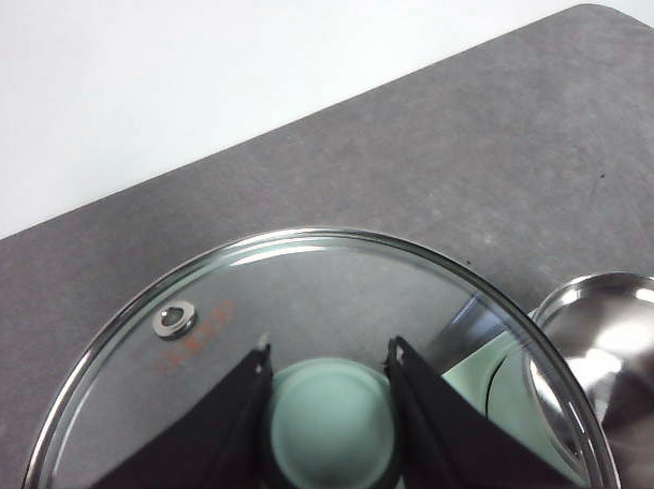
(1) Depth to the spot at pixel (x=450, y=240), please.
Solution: Approximately 0.517 m.
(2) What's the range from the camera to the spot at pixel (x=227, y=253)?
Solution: Approximately 0.163 m.
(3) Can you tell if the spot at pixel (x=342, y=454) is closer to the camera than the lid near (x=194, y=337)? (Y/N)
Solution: Y.
